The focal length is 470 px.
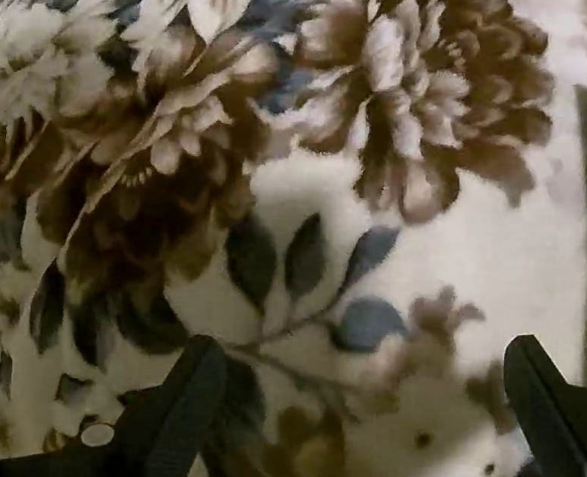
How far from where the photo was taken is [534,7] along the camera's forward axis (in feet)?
0.617

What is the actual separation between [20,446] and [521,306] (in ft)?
0.894

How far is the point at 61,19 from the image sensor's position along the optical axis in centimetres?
29.3

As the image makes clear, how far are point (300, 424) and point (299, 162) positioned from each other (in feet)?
0.337

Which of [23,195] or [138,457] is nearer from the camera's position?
[138,457]

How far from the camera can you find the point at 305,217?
0.595ft

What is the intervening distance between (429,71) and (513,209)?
7.4cm

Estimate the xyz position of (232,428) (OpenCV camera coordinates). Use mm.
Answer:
(-25, 71, 164)

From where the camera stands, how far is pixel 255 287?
178 mm

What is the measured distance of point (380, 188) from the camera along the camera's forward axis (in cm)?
17.7

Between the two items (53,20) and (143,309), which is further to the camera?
(53,20)

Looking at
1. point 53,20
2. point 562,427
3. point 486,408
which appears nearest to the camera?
point 562,427

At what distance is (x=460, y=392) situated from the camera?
14.5cm

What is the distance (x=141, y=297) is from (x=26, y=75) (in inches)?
8.22

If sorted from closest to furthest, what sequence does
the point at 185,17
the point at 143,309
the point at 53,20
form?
the point at 143,309 → the point at 185,17 → the point at 53,20

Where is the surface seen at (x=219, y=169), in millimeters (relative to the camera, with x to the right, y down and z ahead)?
(-33, -30, 201)

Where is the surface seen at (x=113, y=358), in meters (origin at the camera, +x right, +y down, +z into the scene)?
(-0.081, 0.053, 0.193)

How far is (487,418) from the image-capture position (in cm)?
14.0

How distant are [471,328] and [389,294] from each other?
31mm

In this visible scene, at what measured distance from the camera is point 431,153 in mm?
177

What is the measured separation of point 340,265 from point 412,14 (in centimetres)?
12.9

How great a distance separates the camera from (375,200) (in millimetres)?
176

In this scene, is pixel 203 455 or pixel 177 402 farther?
pixel 203 455
